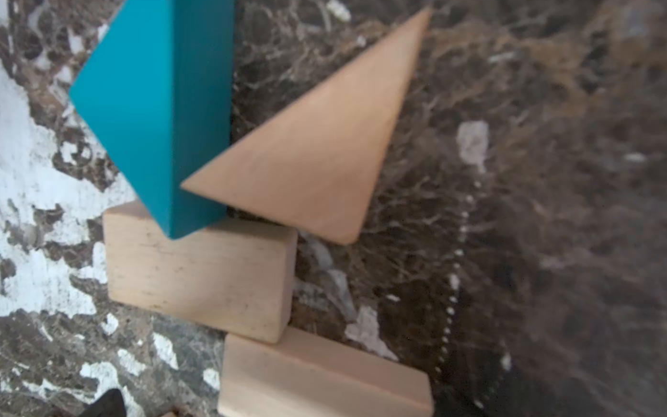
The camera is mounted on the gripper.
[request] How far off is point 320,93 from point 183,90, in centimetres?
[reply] That's roughly 3 centimetres.
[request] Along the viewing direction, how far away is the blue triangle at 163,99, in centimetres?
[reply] The depth is 7 centimetres.
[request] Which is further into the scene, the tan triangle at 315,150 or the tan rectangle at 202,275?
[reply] It would be the tan rectangle.
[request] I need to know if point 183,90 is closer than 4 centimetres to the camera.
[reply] no
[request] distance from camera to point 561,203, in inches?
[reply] Maybe 3 inches.
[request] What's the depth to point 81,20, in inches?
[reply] Looks like 4 inches.
